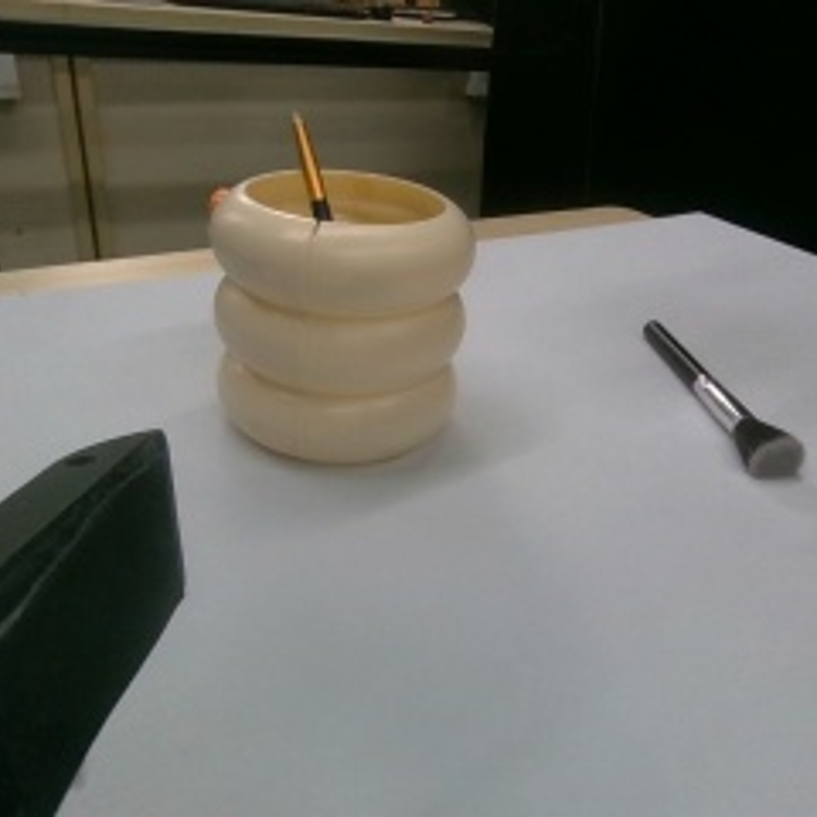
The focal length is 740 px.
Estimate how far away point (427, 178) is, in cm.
191.4
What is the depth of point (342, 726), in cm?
20.0
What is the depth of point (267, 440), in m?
0.294
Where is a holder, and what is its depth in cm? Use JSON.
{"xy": [342, 314], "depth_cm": 26.4}
